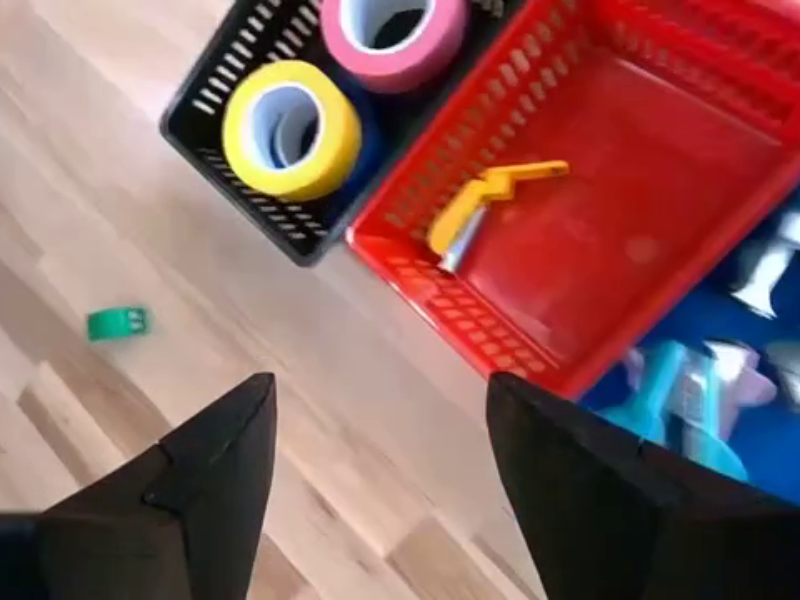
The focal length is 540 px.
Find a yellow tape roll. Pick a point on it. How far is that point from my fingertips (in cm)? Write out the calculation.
Where the fingertips would meet: pixel (390, 392), depth ≈ 10.9 cm
Yellow tape roll: pixel (287, 130), depth ≈ 27.3 cm
Ahead = object depth − fingertip depth = 27.3 − 10.9 = 16.4 cm
Right of the fingertips ≈ -3.6 cm
Down from the fingertips ≈ -10.4 cm
Straight-line distance = √(ahead² + right² + down²) = √(16.4² + (-3.6)² + (-10.4)²) = 19.8 cm
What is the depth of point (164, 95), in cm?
33.4
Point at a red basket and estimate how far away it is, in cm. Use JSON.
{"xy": [629, 250], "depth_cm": 23.3}
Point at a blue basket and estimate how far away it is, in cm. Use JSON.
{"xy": [779, 357], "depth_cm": 20.4}
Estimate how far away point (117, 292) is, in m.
0.350
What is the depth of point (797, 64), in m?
0.177
